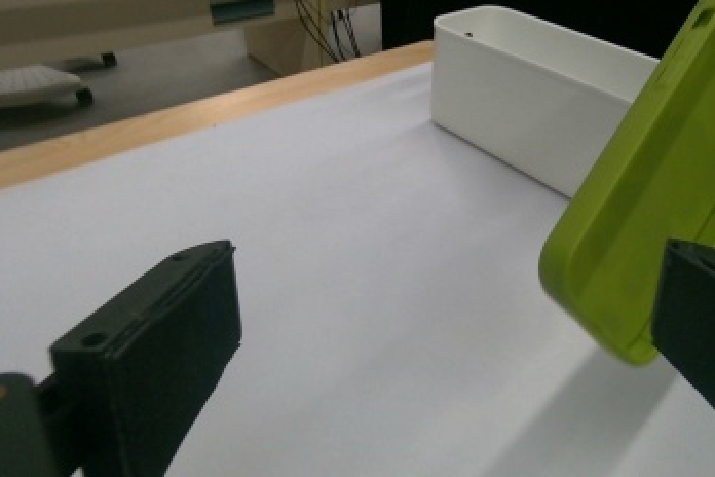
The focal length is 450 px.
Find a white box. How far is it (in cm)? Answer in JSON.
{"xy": [535, 85], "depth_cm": 33.3}
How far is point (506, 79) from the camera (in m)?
0.35
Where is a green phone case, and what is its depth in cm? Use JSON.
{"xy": [679, 169], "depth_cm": 18.2}
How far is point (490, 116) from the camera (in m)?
0.38
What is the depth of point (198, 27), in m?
1.36
